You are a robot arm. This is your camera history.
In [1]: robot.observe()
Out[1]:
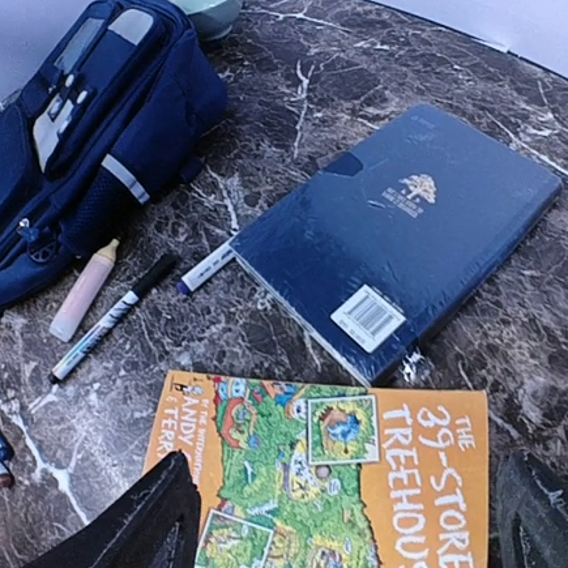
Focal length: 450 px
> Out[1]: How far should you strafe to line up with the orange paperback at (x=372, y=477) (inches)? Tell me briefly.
0.5 inches to the right, roughly.
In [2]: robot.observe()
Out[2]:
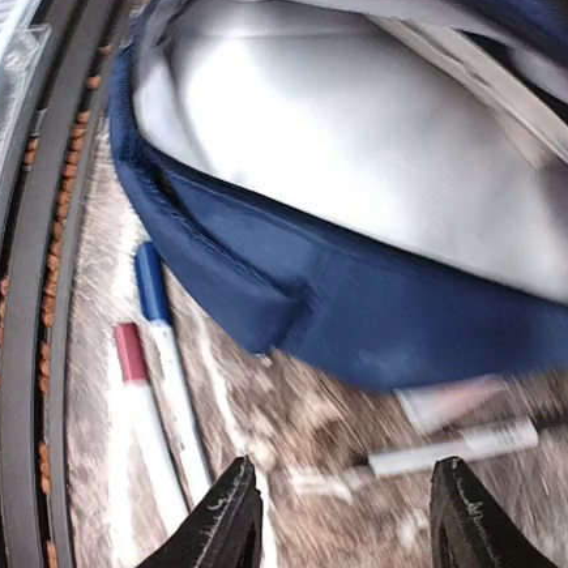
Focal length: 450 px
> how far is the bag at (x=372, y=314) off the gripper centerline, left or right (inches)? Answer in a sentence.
That's 0.3 inches to the right.
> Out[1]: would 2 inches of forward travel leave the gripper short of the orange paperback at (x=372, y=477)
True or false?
True
